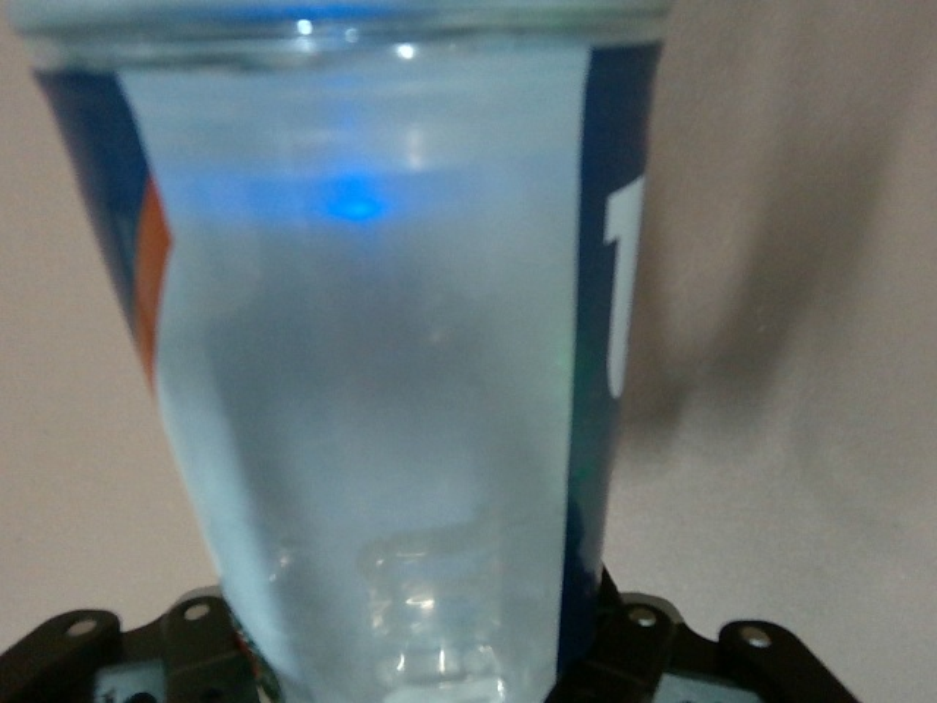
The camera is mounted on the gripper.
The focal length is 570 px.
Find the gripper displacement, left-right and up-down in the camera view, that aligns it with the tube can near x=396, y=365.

Just 0.004 m left and 0.066 m up.

